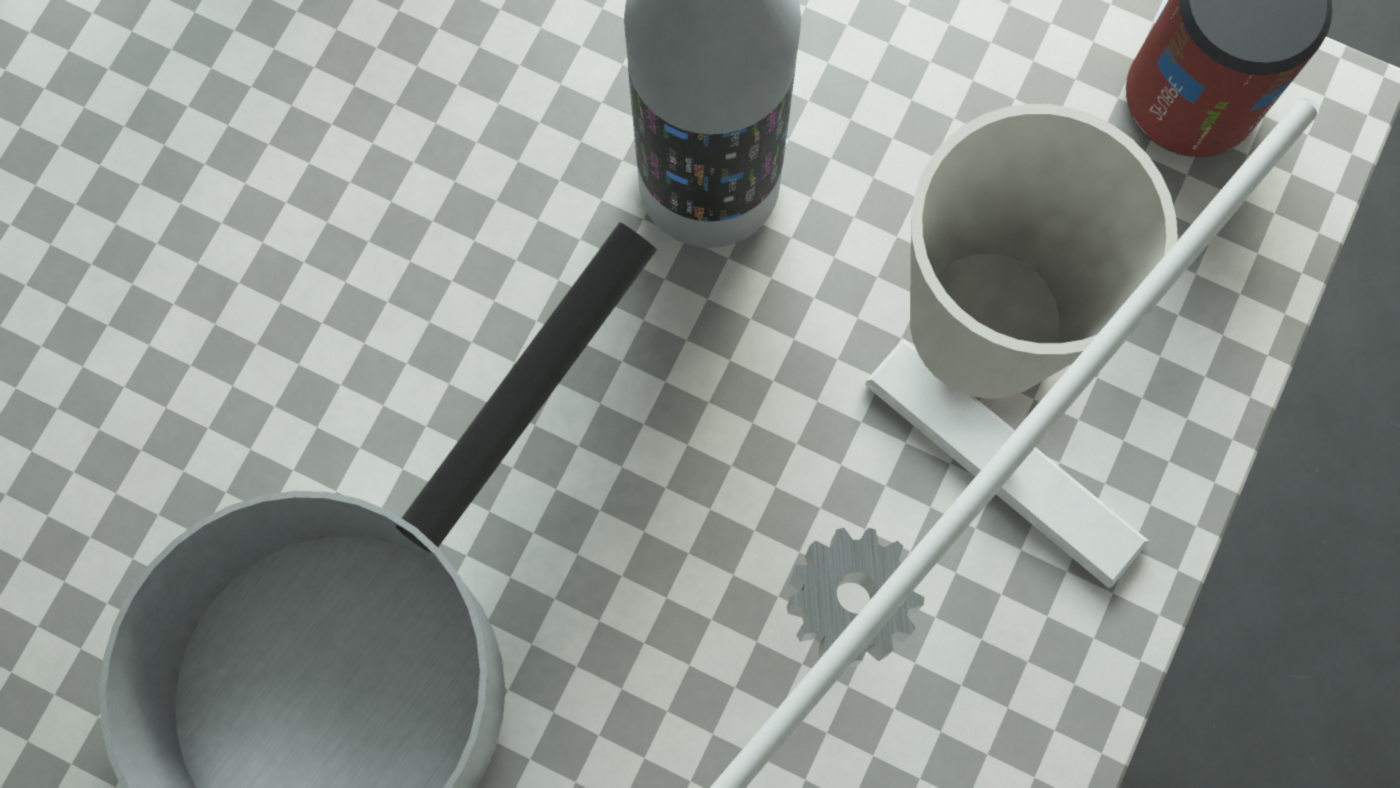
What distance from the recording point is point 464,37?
2.979ft

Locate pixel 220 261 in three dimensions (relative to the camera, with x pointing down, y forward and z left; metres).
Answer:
(-0.070, 0.875, 0.254)

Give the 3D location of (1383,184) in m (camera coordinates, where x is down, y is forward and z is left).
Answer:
(-0.205, 1.617, -0.668)

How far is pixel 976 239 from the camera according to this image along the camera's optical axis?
53.2 cm

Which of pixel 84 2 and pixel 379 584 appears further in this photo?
pixel 84 2

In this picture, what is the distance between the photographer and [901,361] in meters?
0.85

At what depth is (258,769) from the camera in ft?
2.64

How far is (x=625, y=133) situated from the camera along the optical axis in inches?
35.19

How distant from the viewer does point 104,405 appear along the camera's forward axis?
2.807 ft

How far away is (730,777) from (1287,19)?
22.09 inches

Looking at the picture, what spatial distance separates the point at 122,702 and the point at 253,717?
8.2 cm

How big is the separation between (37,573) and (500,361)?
0.838 feet

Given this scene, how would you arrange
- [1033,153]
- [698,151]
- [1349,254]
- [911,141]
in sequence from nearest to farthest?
[1033,153]
[698,151]
[911,141]
[1349,254]

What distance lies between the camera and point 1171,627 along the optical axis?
828mm

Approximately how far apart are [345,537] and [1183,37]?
0.48 meters

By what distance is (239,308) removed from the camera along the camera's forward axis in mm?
869

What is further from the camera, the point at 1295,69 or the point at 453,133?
the point at 453,133
